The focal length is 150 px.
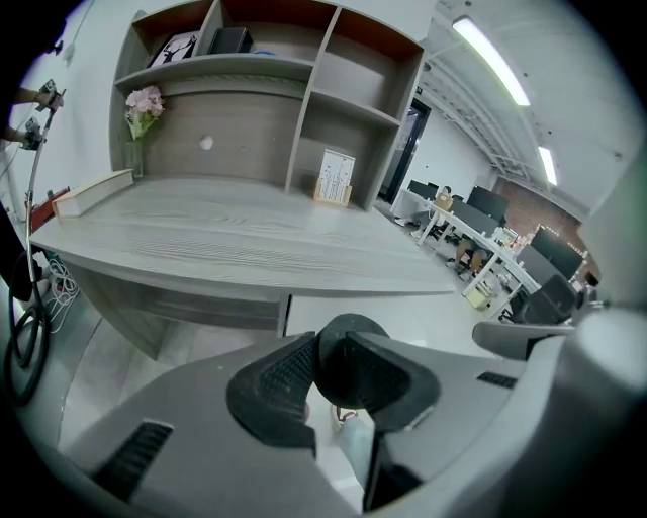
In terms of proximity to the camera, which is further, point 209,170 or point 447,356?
point 209,170

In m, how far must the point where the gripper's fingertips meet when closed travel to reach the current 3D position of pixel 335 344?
0.019

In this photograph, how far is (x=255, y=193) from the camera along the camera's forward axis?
340 mm

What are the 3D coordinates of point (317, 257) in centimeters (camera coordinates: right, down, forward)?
(-0.9, -0.1, 19.8)

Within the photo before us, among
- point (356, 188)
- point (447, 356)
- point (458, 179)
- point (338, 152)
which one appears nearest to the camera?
point (447, 356)

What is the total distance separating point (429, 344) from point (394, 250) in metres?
1.135

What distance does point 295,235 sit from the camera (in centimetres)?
22.9

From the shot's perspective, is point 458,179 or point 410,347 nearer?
point 410,347

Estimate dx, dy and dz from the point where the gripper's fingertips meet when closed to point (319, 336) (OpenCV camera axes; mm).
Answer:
(-12, 11, 8)

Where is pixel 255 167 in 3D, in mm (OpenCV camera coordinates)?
(-230, -300, 438)

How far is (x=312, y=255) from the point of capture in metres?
0.199

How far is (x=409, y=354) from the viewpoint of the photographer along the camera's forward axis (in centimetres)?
6.6

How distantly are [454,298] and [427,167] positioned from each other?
9.523 feet

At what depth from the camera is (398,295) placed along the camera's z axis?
7.50 inches

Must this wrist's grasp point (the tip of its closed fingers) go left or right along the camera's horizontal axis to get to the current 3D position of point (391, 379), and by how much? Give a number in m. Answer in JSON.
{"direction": "right", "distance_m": 0.026}

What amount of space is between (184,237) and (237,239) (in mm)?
72

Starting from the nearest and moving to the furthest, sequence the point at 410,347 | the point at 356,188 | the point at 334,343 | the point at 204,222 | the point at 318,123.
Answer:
the point at 410,347
the point at 334,343
the point at 204,222
the point at 318,123
the point at 356,188

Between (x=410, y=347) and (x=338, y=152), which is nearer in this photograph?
(x=410, y=347)

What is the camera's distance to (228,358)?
0.060 meters

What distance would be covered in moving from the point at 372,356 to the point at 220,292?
14.5 cm

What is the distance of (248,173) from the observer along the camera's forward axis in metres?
0.444

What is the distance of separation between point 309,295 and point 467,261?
309.2 centimetres

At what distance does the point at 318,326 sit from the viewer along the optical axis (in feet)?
0.823

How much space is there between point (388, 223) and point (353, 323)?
0.383 metres

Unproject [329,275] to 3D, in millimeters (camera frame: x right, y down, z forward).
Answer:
(5, 21, 176)

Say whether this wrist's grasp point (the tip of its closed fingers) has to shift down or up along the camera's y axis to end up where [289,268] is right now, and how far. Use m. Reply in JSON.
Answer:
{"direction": "up", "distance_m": 0.042}

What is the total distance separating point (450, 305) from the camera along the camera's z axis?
137.0 cm
